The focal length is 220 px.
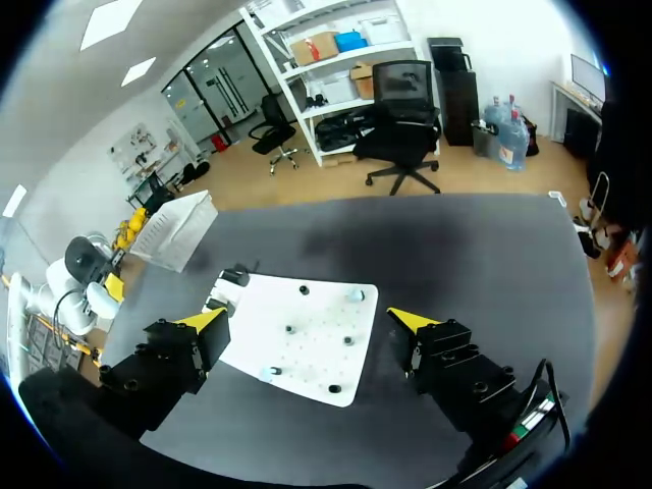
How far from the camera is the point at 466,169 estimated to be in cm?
131.9

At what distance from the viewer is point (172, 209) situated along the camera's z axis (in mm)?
696

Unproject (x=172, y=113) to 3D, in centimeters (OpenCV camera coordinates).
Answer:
(-322.9, -283.2, 354.5)

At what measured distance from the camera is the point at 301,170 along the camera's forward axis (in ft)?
7.126

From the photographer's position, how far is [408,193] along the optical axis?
4.537ft

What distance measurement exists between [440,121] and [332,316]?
2.144 m

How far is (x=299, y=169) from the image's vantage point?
87.06 inches

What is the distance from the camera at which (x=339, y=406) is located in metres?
0.185

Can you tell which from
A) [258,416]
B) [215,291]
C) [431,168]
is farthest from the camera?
[431,168]

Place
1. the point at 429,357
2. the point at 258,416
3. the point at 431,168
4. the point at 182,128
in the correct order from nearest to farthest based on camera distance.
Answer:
the point at 429,357 → the point at 258,416 → the point at 431,168 → the point at 182,128

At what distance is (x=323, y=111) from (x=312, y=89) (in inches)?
19.16

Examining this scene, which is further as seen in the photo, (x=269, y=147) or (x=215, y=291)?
(x=269, y=147)

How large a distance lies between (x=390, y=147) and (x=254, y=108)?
11.405 ft

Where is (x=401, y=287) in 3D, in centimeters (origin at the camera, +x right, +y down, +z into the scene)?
(11.3, 6.5, 25.6)

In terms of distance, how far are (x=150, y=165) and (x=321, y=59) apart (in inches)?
157.48

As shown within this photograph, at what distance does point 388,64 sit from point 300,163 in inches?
57.58

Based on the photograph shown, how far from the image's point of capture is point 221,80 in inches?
121.85

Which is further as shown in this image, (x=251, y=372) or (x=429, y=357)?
(x=251, y=372)

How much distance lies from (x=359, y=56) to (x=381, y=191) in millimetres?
1237

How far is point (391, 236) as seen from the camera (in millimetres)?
314

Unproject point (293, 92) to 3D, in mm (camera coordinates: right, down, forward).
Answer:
(-195, -1419, 1762)

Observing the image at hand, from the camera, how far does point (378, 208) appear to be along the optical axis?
364 millimetres

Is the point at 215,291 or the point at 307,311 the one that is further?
the point at 215,291
